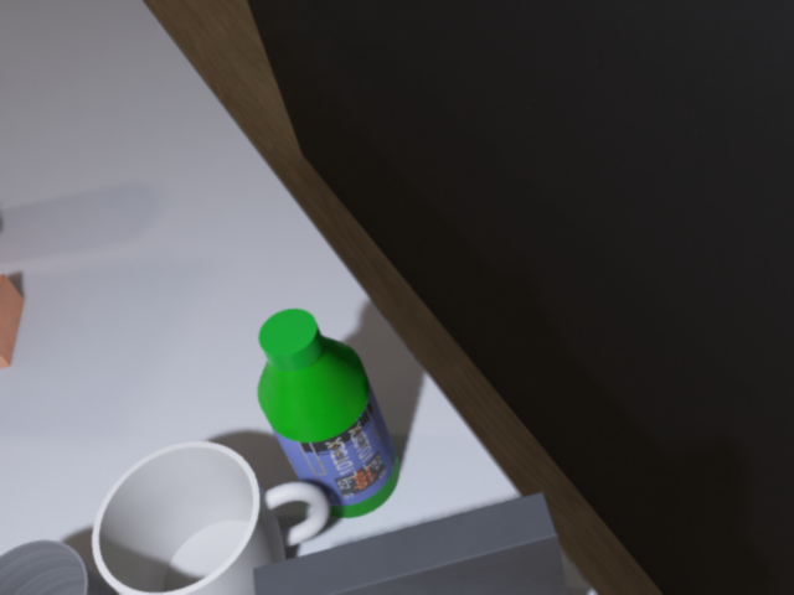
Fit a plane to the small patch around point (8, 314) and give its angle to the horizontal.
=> Around 90°
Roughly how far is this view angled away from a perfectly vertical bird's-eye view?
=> Around 43°
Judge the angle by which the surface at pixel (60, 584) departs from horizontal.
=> Around 90°
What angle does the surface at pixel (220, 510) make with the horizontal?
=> Around 78°
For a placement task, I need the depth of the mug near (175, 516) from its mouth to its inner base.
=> Around 7.1 centimeters
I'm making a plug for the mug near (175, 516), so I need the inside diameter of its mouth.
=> Around 8.3 centimeters
